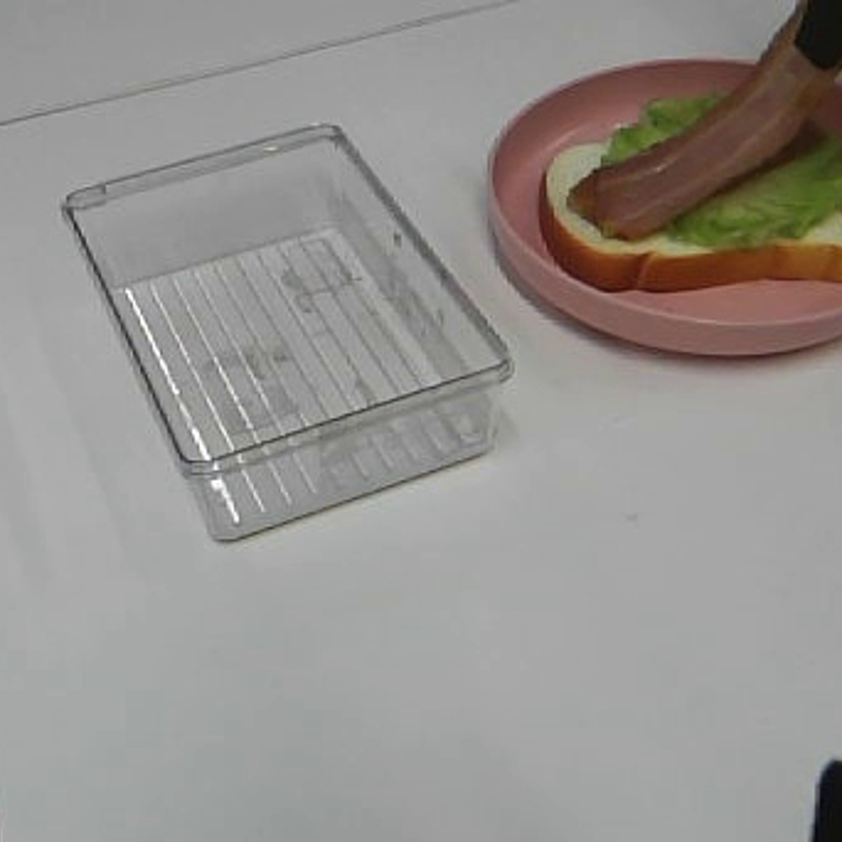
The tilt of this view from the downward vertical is 46°.
